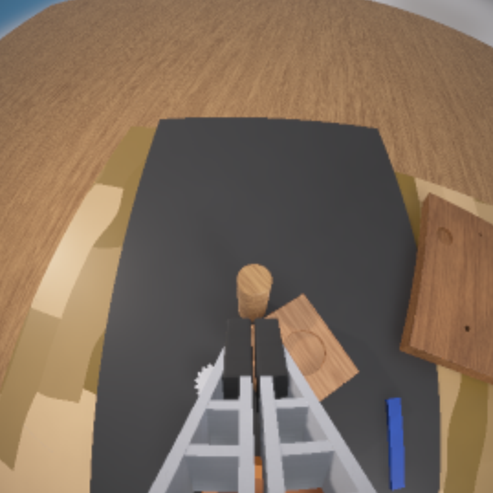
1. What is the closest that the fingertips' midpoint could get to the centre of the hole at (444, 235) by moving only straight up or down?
24 centimeters
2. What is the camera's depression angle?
60°
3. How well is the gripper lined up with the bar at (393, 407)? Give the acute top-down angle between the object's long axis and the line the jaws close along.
89°
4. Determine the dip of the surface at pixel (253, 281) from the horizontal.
1°
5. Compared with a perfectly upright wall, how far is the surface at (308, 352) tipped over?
90°
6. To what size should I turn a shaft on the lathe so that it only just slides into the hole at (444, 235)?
2 centimeters
